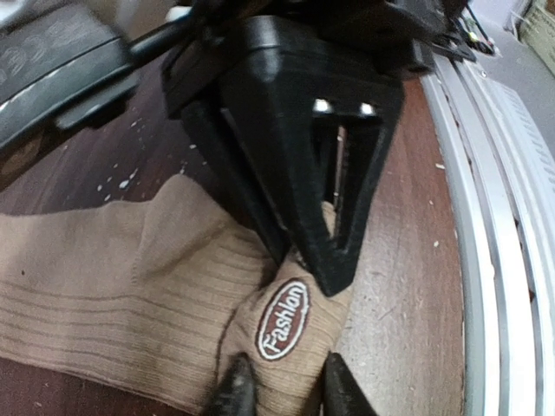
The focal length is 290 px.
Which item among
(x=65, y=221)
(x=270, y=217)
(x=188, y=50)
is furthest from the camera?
(x=65, y=221)

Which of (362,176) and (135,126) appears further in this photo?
(135,126)

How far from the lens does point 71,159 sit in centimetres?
14.9

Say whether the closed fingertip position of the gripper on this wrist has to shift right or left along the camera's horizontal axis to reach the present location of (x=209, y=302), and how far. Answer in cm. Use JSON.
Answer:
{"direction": "left", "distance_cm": 3.1}

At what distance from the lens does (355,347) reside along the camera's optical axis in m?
0.110

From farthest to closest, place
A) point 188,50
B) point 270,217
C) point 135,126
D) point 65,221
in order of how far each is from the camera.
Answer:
1. point 135,126
2. point 65,221
3. point 270,217
4. point 188,50

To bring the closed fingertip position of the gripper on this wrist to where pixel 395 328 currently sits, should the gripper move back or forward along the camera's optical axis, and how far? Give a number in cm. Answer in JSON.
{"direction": "forward", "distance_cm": 2.1}

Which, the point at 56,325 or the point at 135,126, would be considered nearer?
the point at 56,325

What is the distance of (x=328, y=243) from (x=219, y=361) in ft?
0.201

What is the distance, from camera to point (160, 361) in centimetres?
10.0

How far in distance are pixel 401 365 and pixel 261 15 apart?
134 mm

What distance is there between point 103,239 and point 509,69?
1.516 feet

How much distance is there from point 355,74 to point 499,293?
0.444 feet

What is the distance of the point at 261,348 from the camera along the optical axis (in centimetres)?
8.1

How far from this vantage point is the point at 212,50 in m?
0.069

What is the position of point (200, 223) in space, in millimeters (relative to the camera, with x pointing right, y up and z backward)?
(-37, -3, -124)

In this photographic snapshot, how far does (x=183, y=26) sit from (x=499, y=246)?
185 millimetres

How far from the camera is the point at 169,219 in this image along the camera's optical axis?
0.405 feet

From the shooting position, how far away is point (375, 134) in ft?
0.304

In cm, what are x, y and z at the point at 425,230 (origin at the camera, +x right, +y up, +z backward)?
(7.3, -0.7, -14.1)

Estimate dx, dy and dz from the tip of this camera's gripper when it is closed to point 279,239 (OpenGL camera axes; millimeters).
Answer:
(-3, 44, -11)

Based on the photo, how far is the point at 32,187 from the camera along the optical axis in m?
0.136

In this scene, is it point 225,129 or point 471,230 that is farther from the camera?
point 471,230

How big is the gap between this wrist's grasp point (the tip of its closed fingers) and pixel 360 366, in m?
0.033

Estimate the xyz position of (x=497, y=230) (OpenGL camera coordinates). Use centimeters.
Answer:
(12.8, -0.8, -14.4)

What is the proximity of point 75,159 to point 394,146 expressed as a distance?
20.1 centimetres

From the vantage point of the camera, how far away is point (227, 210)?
0.452 ft
